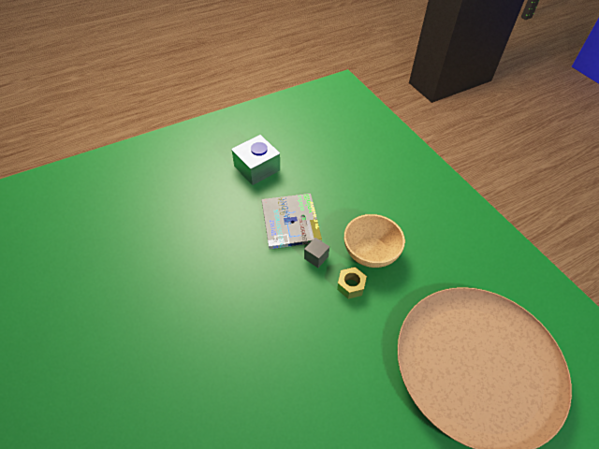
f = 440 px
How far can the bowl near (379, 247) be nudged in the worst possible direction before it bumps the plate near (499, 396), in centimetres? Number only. 7.0
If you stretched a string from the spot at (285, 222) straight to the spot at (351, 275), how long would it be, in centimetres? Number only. 14.6
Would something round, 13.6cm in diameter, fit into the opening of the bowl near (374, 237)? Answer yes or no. no
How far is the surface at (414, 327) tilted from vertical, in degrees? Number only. 67
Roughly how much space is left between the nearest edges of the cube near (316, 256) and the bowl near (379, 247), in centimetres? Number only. 2.4
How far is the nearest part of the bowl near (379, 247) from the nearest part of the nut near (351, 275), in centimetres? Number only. 1.0
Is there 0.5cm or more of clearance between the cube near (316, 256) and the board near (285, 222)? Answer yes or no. yes
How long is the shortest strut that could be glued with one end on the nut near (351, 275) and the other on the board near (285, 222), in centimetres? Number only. 7.2
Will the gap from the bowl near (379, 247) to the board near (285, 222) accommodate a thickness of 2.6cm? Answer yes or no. yes
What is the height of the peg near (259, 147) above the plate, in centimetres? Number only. 0.7
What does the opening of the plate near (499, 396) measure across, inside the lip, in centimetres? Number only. 21.9
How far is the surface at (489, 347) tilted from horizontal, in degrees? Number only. 0
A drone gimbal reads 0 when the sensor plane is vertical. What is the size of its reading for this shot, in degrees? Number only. 52
